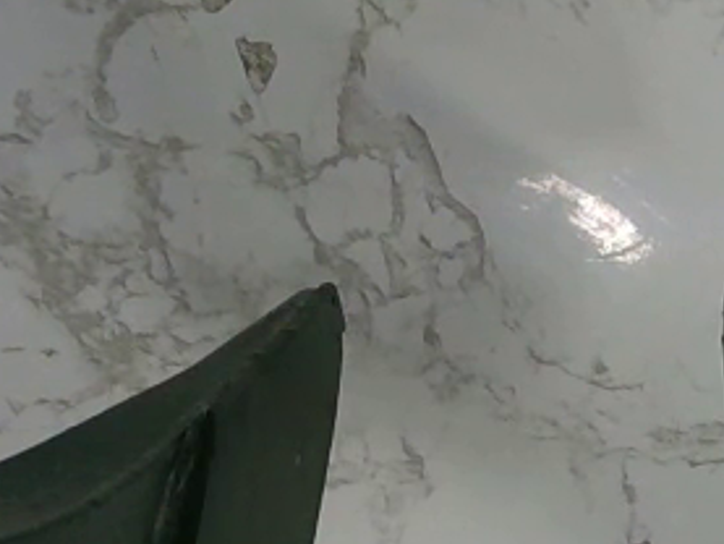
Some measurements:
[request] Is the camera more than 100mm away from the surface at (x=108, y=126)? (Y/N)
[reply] Y
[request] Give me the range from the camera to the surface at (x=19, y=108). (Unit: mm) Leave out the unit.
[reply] 169
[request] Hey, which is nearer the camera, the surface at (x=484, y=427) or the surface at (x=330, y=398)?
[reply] surface at (x=330, y=398)
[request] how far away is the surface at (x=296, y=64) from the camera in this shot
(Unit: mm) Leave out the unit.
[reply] 165
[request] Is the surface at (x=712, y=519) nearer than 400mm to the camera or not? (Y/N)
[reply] Y
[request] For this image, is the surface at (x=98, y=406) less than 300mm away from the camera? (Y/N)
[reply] Y
